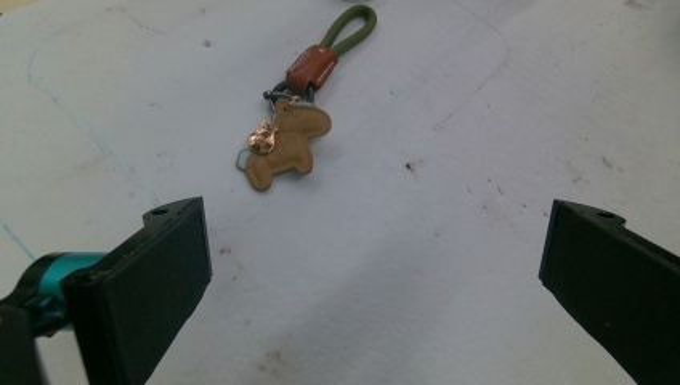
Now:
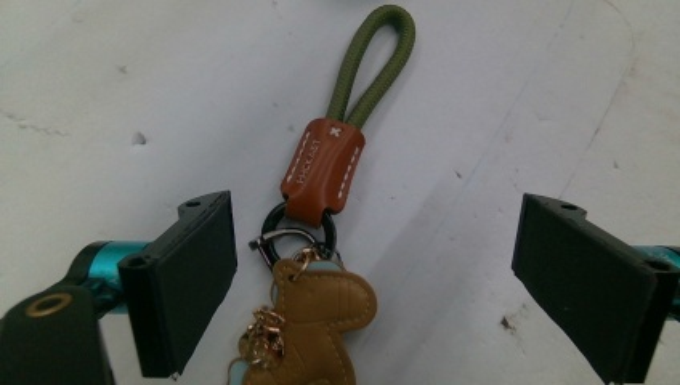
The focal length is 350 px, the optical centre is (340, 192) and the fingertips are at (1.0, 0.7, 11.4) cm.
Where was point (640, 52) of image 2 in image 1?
[512, 56]
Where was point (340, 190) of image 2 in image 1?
[320, 77]
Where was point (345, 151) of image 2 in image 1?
[326, 61]
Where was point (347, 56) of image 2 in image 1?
[335, 23]
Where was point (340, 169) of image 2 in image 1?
[321, 68]
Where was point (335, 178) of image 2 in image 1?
[317, 71]
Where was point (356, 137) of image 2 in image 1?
[333, 57]
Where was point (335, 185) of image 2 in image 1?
[317, 73]
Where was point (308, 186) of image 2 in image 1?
[301, 71]
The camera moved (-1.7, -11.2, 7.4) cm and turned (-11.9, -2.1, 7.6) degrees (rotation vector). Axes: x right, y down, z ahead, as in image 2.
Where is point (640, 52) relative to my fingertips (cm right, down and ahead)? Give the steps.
Same point in image 1: (512, 56)
Lens distortion: small
Corrected for the turn = (512, 56) rotated by (11.9, 2.1, -7.6) degrees = (523, -67)
Shift in y = -67 - 52 = -119 px
Pixels from centre = -67 - 192 = -259 px
Depth = (focal length × move down - pixels from centre × move ahead) / shift = (350 × (-11.2) - (-259) × 7.4) / (-119) = (-3920 - (-1916.6)) / (-119) = -2003.4 / (-119) = 16.8 cm
Right of the camera ≈ 14.6 cm
Down from the camera ≈ -6.8 cm
From the fingertips = (right, down, depth) - fingertips = (14.6, -6.8, 16.8) - (1.0, 0.7, 11.4) = (13.6, -7.5, 5.4) cm
If I closed now, would that point be between the fingertips? no
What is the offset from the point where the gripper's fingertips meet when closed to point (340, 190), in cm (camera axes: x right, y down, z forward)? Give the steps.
Same point in image 1: (320, 77)
Lens distortion: small
Corrected for the turn = (320, 77) rotated by (11.9, 2.1, -7.6) degrees = (310, -7)
Shift in y = -7 - 190 = -197 px
Pixels from centre = -7 - 192 = -199 px
Depth = (focal length × move down - pixels from centre × move ahead) / shift = (350 × (-11.2) - (-199) × 7.4) / (-197) = (-3920 - (-1472.6)) / (-197) = -2447.4 / (-197) = 12.4 cm
Right of the camera = (x - centre x) × depth / focal length = (340 - 340) × 12.4 / 350 = 0.0 cm
Down from the camera = (y - centre y) × depth / focal length = (190 - 192) × 12.4 / 350 = -0.1 cm
From the fingertips = (right, down, depth) - fingertips = (0.0, -0.1, 12.4) - (1.0, 0.7, 11.4) = (-1.0, -0.8, 1.0) cm
If I closed now, would that point be between the fingertips? maybe
